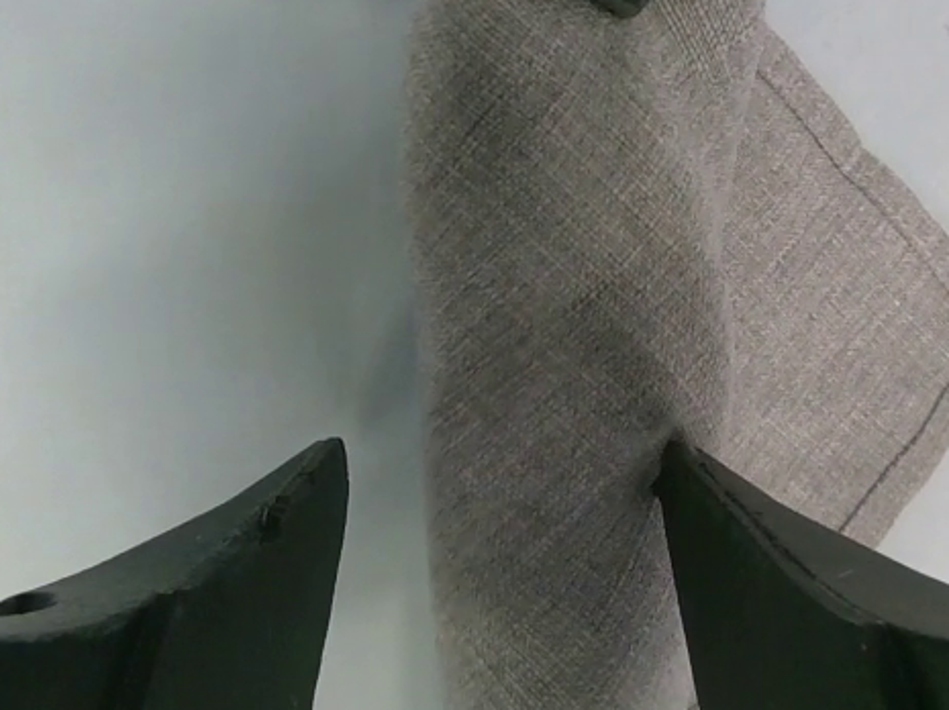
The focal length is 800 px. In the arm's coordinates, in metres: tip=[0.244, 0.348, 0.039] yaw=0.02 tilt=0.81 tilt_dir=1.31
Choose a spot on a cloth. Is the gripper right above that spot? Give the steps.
Cloth: pixel (666, 247)
Spot straight below the gripper: (489, 453)
Error right in the picture ≈ 0.033 m
Error up in the picture ≈ 0.038 m
Picture right, in the arm's axes = (cos(yaw), sin(yaw)) = (cos(0.02), sin(0.02)) = (1.000, 0.020)
Picture up, in the arm's axes = (-sin(yaw), cos(yaw)) = (-0.020, 1.000)
Move = error right × picture right + error up × picture up = 0.033 × (1.000, 0.020) + 0.038 × (-0.020, 1.000) = (0.032, 0.039) m
Target = tip + move = (0.244, 0.348) + (0.032, 0.039) = (0.276, 0.387) m
Distance to move = √(0.032² + 0.039²) = 0.050 m
Lined up (within 0.02 m)? 0.050 ≥ 0.02, so no
